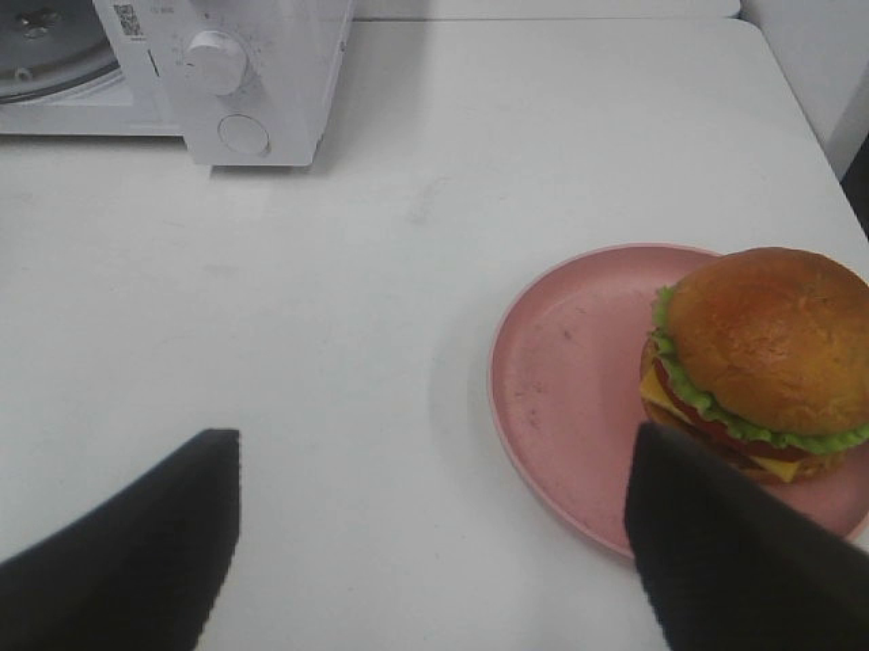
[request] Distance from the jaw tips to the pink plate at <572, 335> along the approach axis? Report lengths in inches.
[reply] 11.0 inches
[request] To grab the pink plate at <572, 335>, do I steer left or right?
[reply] Right
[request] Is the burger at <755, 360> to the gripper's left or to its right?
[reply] Right
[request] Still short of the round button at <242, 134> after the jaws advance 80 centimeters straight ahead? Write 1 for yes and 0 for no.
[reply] 0
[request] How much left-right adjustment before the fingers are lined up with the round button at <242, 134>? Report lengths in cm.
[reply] 13.2 centimeters to the left
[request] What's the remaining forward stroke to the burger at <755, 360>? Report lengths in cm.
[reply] 17.3 centimeters
